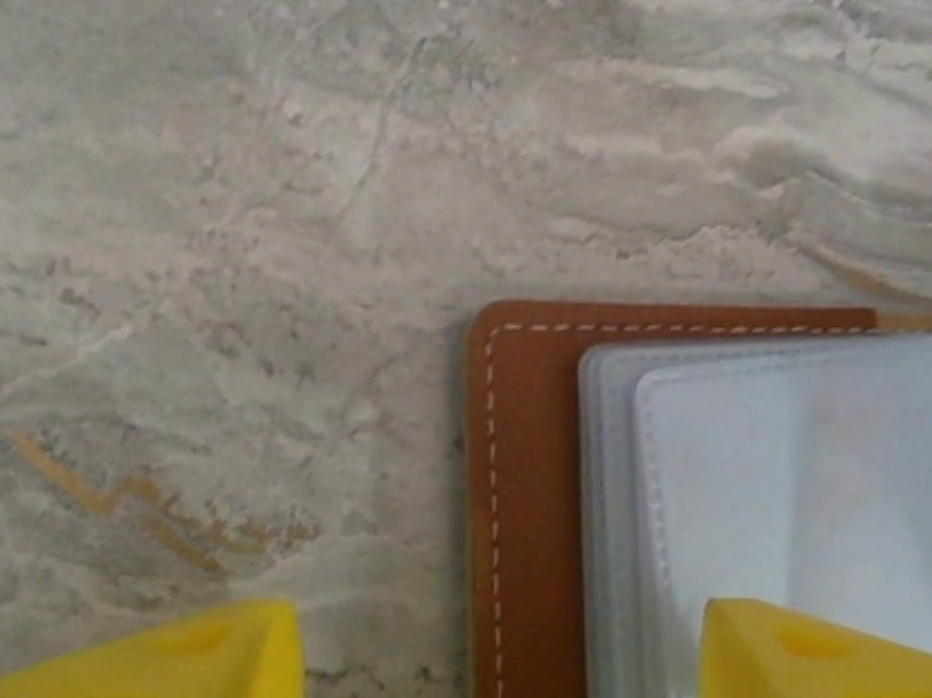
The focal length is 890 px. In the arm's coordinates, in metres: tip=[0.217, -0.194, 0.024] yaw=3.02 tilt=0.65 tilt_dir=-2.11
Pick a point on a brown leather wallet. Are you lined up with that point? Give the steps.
Brown leather wallet: pixel (524, 346)
Going straight down, the gripper lands at: (476, 631)
Gap right in the picture ~ 0.006 m
Gap up in the picture ~ 0.033 m
Picture right, in the arm's axes = (cos(yaw), sin(yaw)) = (cos(3.02), sin(3.02)) = (-0.993, 0.121)
Picture up, in the arm's axes = (-sin(yaw), cos(yaw)) = (-0.121, -0.993)
Move = gap right * picture right + gap up * picture up = 0.006 * (-0.993, 0.121) + 0.033 * (-0.121, -0.993) = (-0.010, -0.032) m
New position = tip + move = (0.217, -0.194) + (-0.010, -0.032) = (0.207, -0.226) m
Length of the move = sqrt((-0.010)**2 + (-0.032)**2) = 0.034 m
Lined up (within 0.02 m)? 0.034 >= 0.02, so no
